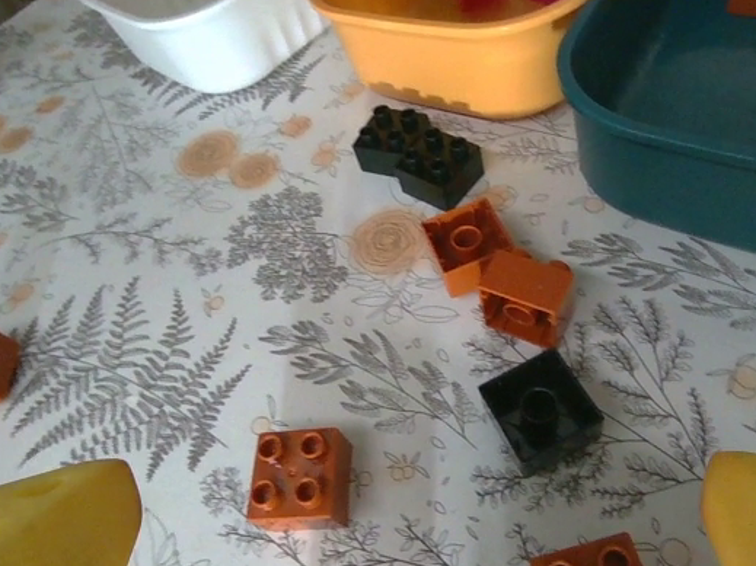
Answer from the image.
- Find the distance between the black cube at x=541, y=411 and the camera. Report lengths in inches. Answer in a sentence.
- The black cube at x=541, y=411 is at a depth of 7.7 inches.
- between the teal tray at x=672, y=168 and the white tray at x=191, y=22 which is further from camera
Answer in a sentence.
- Seen from the camera, of the teal tray at x=672, y=168 and the white tray at x=191, y=22 the further one is the white tray.
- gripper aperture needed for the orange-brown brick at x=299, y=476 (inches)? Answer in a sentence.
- A grasp on the orange-brown brick at x=299, y=476 requires a jaw opening of about 1.4 inches.
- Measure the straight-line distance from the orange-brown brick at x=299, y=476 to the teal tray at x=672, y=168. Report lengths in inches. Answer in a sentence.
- The estimated distance from the teal tray at x=672, y=168 to the orange-brown brick at x=299, y=476 is 6.9 inches.
